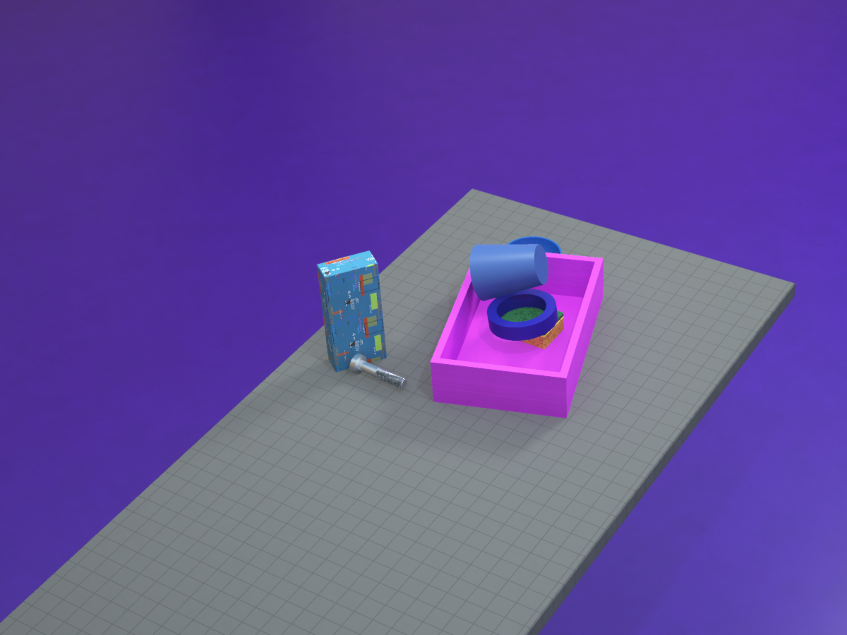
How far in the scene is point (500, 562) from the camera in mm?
2180

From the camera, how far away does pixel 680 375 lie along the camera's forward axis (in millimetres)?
2463

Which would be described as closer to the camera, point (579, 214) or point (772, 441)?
point (772, 441)

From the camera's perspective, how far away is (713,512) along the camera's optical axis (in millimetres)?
3117

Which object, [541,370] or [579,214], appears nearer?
[541,370]

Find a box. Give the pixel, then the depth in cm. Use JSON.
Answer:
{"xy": [352, 309], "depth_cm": 246.4}

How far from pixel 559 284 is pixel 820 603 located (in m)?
0.793

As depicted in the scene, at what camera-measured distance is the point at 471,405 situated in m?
2.435

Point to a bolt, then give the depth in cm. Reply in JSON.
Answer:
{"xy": [375, 371], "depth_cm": 248.3}

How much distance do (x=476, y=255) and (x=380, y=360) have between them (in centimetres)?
21.8

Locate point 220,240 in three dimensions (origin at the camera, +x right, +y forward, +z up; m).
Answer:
(-0.483, 3.951, 0.182)

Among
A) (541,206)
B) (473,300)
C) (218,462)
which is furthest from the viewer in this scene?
(541,206)

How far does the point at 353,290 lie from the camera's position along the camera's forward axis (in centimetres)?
244.5

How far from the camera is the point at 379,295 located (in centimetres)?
246.8

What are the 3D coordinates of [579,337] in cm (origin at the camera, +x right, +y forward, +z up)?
(22.8, 243.2, -2.9)

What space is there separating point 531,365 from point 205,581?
0.613 meters

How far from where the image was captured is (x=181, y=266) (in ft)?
12.718

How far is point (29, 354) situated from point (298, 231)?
710 mm

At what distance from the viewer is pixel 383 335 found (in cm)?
251.3
